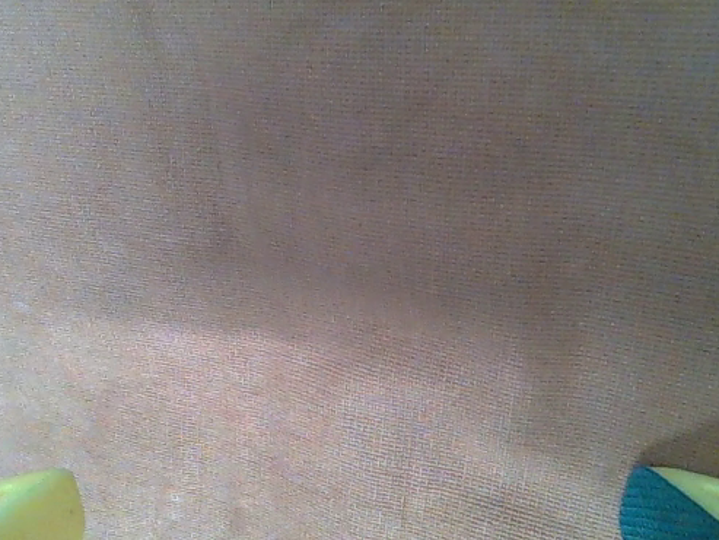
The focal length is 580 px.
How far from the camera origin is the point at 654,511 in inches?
3.34

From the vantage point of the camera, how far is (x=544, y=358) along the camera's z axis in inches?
3.80

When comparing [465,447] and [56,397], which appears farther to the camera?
[56,397]

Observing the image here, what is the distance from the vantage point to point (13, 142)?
128 millimetres

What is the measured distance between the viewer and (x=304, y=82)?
10.1cm

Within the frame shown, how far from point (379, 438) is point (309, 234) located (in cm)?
4.2

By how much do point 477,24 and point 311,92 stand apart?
0.098 ft

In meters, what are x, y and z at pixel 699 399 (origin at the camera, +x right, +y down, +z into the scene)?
(0.053, 0.020, 0.089)

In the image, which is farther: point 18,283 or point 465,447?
point 18,283

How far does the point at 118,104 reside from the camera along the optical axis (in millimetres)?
116

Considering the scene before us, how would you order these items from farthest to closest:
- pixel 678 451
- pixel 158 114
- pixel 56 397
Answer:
pixel 56 397 > pixel 158 114 > pixel 678 451

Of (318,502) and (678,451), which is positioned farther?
(318,502)

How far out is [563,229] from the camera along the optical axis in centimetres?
9.1

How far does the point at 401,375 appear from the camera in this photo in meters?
0.107

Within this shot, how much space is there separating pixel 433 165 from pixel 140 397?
0.281ft

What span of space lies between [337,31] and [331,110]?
0.042ft

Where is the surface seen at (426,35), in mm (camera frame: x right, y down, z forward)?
(11, -37, 92)

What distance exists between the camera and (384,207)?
0.331 ft

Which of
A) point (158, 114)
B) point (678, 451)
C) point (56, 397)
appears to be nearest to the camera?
point (678, 451)

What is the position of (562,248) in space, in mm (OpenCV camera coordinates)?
(32, -3, 92)

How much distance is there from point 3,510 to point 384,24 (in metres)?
0.091

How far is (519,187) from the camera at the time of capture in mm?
92
